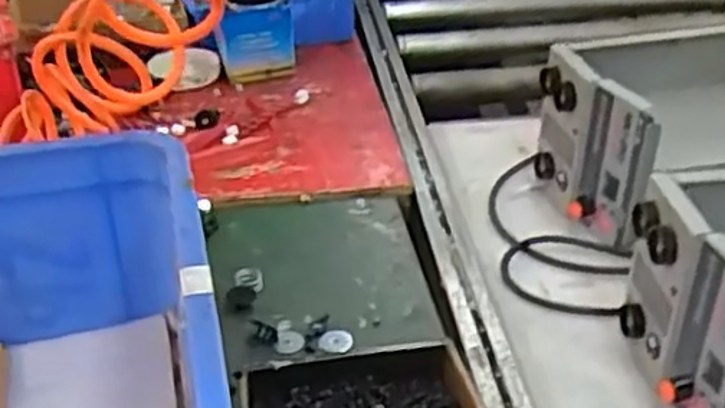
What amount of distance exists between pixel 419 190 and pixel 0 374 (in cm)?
49.2

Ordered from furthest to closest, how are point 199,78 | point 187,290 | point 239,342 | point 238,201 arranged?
1. point 199,78
2. point 238,201
3. point 239,342
4. point 187,290

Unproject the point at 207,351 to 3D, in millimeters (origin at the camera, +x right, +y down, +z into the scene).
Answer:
(-85, 81, 484)

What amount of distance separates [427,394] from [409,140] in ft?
1.600

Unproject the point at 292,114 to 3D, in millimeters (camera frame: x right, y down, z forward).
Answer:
(-89, -112, 1141)

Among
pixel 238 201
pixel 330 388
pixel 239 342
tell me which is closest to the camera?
pixel 330 388

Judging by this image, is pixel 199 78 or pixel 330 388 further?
pixel 199 78

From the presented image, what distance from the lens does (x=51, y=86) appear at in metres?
0.710

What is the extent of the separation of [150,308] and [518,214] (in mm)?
422

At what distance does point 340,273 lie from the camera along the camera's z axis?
85.0 cm

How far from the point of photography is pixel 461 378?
677mm

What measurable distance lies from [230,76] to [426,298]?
52.8 centimetres

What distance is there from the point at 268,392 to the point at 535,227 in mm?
391

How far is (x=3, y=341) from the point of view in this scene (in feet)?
2.423

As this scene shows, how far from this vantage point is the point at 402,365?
692 mm

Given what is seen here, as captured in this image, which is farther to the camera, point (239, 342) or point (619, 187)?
point (619, 187)

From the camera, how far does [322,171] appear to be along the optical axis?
1009mm

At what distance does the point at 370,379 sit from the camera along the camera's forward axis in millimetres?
683

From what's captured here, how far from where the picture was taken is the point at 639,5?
62.44 inches

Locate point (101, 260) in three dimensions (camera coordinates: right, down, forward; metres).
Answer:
(-0.212, 0.046, 0.718)

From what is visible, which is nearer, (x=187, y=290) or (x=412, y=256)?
(x=187, y=290)

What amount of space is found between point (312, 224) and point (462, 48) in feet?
1.887

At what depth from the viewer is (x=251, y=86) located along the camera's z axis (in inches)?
47.52
